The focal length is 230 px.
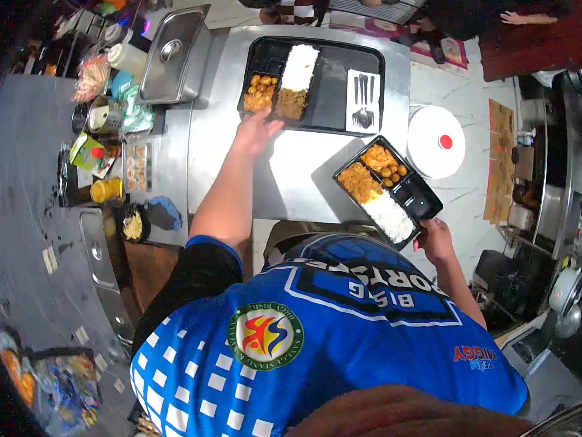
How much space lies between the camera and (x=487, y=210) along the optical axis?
1344 millimetres

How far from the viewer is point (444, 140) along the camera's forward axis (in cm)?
58.2

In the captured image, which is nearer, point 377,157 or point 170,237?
point 377,157

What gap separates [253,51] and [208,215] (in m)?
0.499

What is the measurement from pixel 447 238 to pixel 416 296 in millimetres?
312

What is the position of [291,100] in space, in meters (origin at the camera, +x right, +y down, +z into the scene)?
(-0.007, -0.313, 0.544)

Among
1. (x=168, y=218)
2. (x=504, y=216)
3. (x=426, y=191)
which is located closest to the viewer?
(x=426, y=191)

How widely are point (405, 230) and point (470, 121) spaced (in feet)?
4.800

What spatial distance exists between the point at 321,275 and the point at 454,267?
375 mm

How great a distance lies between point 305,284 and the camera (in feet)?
0.825

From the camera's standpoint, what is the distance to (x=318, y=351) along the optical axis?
0.571ft

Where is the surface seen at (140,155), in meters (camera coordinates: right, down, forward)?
(-0.523, -0.210, 0.621)

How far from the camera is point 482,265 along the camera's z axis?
1.495 m

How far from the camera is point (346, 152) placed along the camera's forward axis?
64.0 centimetres

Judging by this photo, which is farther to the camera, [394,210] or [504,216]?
[504,216]

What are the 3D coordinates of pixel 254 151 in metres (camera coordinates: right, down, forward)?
(-0.091, -0.164, 0.531)

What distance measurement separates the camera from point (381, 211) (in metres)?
0.543

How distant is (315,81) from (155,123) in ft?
1.772

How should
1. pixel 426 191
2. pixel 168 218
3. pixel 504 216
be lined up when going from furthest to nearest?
pixel 504 216
pixel 168 218
pixel 426 191

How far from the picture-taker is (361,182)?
556 mm

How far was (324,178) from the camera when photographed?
66.2 cm

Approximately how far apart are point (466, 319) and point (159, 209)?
0.859 meters

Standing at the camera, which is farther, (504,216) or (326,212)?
(504,216)
